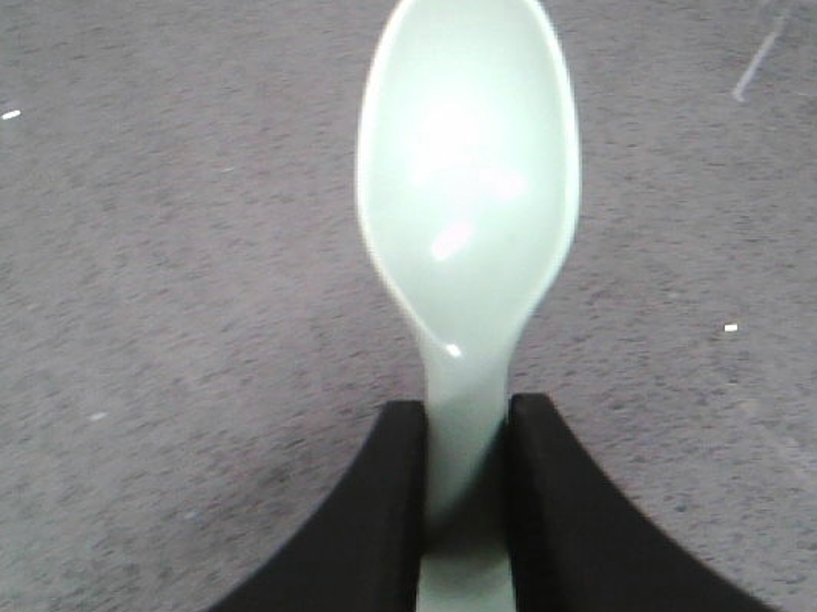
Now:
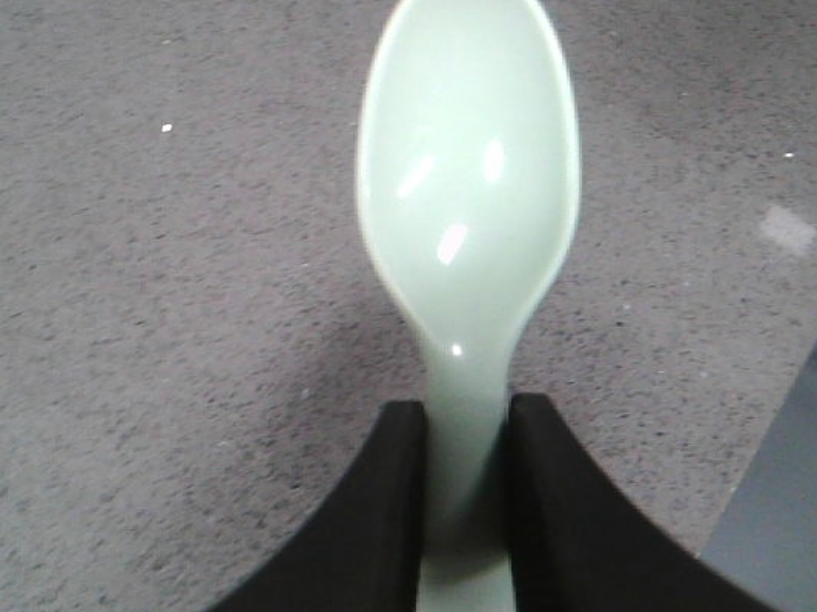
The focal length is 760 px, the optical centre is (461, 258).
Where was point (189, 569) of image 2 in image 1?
[647, 413]
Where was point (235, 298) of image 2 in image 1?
[700, 209]
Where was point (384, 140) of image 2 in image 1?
moved
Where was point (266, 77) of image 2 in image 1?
[731, 35]
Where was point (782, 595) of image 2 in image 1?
out of view
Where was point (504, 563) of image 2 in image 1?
moved
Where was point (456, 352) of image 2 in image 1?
moved
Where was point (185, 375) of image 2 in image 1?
[656, 258]
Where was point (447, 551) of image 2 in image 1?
on the gripper
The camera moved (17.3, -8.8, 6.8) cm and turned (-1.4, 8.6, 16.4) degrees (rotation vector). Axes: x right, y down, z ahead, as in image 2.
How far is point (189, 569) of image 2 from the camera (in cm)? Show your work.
In image 1: (647, 413)
Lens distortion: small
Corrected for the turn = (647, 413) rotated by (1.4, -8.6, -16.4) degrees = (563, 349)
Shift in x = 563 - 189 = 374 px
Pixels from centre = 563 - 461 = 102 px
Depth = (focal length × move right - pixels from centre × move ahead) / shift = (760 × 17.3 - 102 × 6.8) / 374 = (13148 - 693.6) / 374 = 12454.4 / 374 = 33.3 cm
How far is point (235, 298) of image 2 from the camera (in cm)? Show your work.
In image 1: (700, 209)
Lens distortion: small
Corrected for the turn = (700, 209) rotated by (1.4, -8.6, -16.4) degrees = (556, 145)
Shift in x = 556 - 235 = 321 px
Pixels from centre = 556 - 461 = 95 px
Depth = (focal length × move right - pixels from centre × move ahead) / shift = (760 × 17.3 - 95 × 6.8) / 321 = (13148 - 646) / 321 = 12502 / 321 = 38.9 cm
